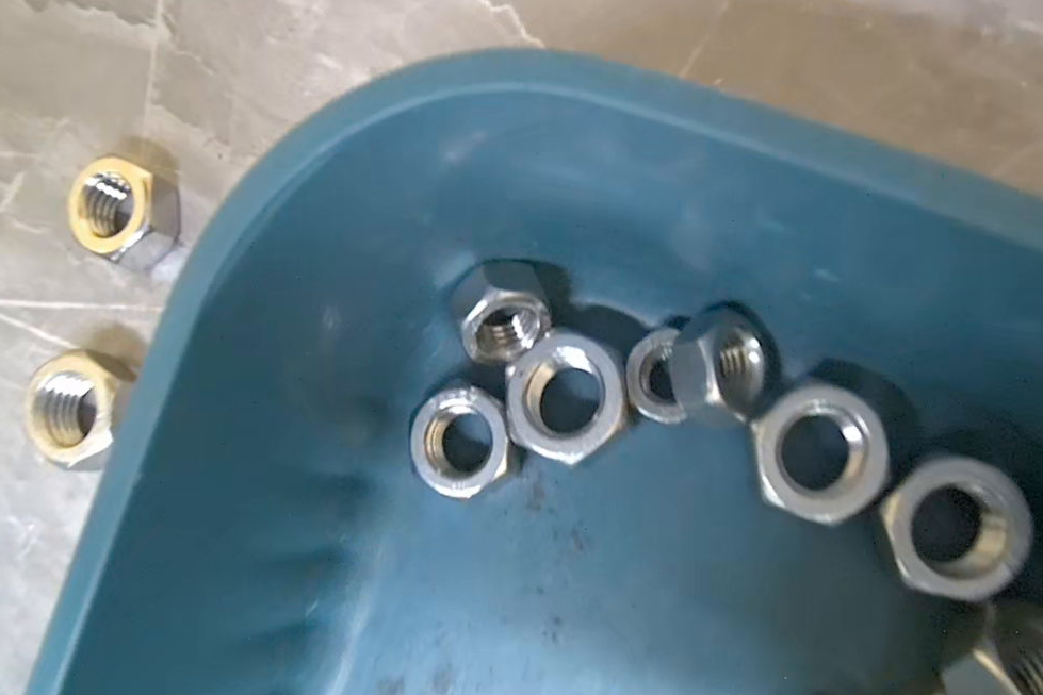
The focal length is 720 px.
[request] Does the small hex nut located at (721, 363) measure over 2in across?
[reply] No.
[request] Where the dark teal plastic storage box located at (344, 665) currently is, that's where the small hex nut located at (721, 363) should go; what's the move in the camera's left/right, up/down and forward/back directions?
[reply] Left 3.2in, down 2.5in, forward 1.2in.
